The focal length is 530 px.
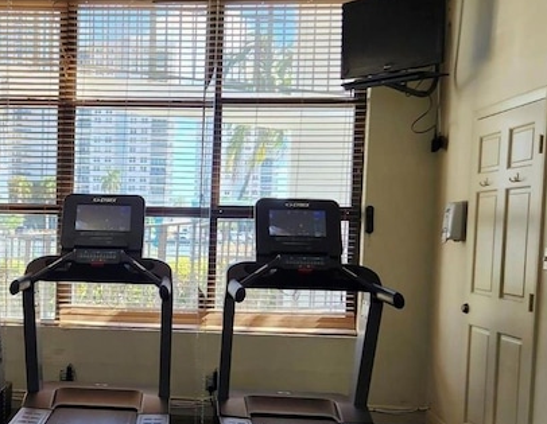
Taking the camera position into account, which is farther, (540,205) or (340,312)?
(340,312)

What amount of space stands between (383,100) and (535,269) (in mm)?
1710

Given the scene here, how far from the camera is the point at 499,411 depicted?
10.2 ft

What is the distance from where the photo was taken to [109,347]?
388cm

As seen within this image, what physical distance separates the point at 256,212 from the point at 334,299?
111 cm

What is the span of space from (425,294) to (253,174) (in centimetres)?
156

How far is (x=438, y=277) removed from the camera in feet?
12.9

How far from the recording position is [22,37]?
398cm

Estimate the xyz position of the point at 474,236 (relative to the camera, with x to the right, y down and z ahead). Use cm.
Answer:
(126, 16, 348)

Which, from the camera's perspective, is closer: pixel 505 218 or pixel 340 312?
pixel 505 218

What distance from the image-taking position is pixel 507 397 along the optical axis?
9.99ft

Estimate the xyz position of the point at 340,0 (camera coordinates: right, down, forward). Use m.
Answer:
(0.49, -1.57, 4.12)

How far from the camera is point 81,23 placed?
404 centimetres

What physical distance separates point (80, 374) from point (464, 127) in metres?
3.27

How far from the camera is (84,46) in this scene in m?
4.04

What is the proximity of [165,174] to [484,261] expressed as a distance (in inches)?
90.1

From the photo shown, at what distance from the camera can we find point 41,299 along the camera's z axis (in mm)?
3904

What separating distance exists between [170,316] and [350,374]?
1.49m

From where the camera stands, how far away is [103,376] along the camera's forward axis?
387 cm

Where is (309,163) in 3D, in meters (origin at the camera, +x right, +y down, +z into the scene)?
(0.26, -0.36, 4.11)
